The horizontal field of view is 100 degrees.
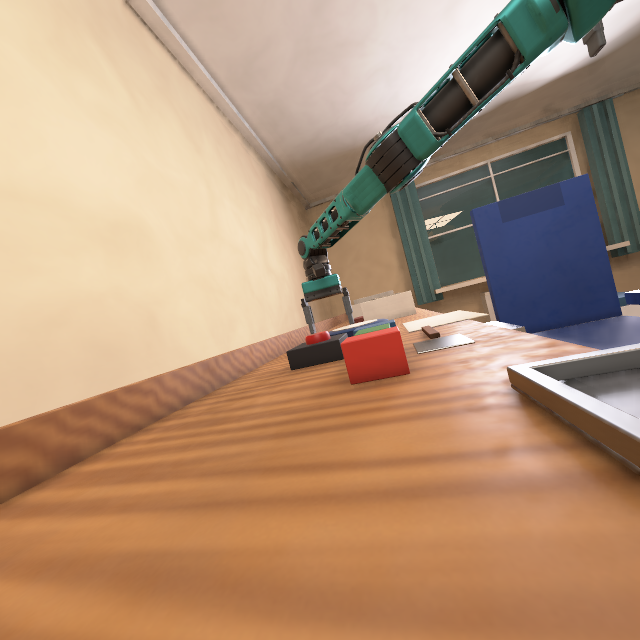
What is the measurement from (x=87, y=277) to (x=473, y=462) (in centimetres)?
103.3

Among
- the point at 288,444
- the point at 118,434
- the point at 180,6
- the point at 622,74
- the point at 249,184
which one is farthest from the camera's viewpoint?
the point at 622,74

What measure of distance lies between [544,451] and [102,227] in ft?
3.87

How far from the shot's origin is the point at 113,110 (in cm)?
104.7

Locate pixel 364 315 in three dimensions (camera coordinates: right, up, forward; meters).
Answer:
(0.249, 0.025, 1.508)

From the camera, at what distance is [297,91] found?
2065mm

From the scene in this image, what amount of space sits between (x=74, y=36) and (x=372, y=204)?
52.67 inches

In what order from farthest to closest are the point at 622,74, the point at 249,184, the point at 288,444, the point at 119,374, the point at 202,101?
the point at 622,74
the point at 249,184
the point at 202,101
the point at 119,374
the point at 288,444

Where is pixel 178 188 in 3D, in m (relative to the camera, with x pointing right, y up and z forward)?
(-0.690, 0.641, 1.313)

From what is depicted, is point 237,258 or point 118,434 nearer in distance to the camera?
point 118,434

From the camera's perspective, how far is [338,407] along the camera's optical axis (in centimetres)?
33.1

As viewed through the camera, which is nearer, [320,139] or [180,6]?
[180,6]

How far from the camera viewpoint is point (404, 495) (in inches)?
6.20

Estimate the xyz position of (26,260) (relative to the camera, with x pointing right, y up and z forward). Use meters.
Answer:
(-0.731, 0.148, 0.671)

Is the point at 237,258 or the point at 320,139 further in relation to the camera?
the point at 320,139

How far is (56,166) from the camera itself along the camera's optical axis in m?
0.79

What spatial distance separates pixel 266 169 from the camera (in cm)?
274.9

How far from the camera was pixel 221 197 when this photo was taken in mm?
1704

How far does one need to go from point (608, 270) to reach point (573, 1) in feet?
4.04

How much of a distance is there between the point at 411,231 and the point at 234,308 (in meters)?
2.92

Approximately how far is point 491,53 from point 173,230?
123.2cm

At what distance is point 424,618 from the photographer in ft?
0.32

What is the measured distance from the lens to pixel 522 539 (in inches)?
4.53
